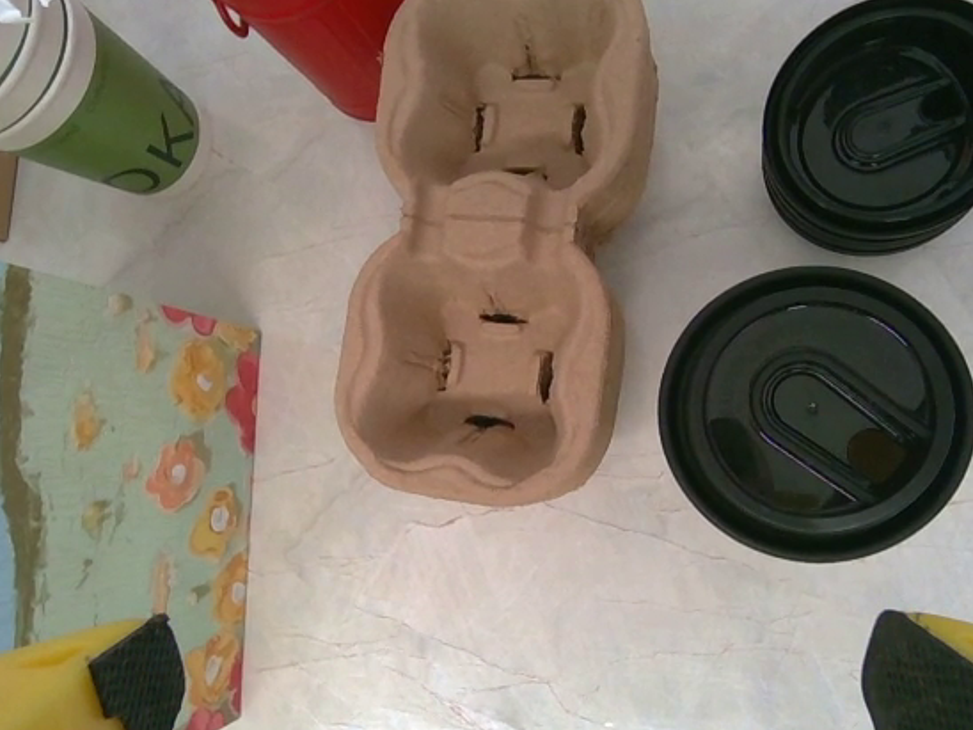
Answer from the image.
Which vertical rule-of-thirds line is the loose black lids at pixel [895, 118] nearer to: left or right? -> right
If the photo were mistakenly rotated 180 degrees and then flipped top-to-bottom, which side of centre would the takeout coffee at pixel [815, 411] be on, left or right? -> left
